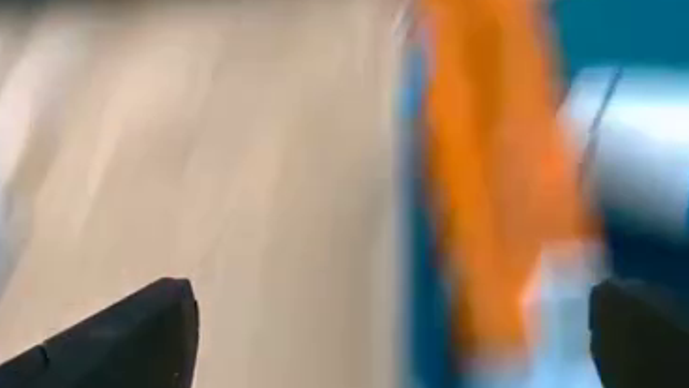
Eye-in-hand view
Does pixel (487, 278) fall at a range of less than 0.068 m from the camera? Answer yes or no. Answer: No
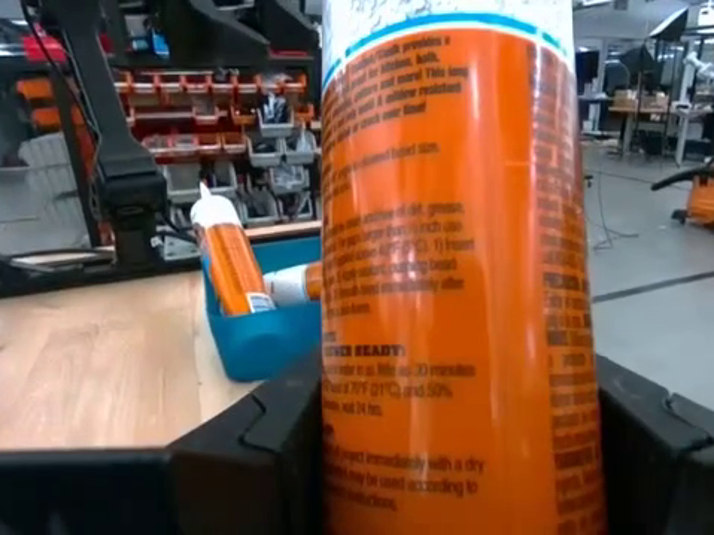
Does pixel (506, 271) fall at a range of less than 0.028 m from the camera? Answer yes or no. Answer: No
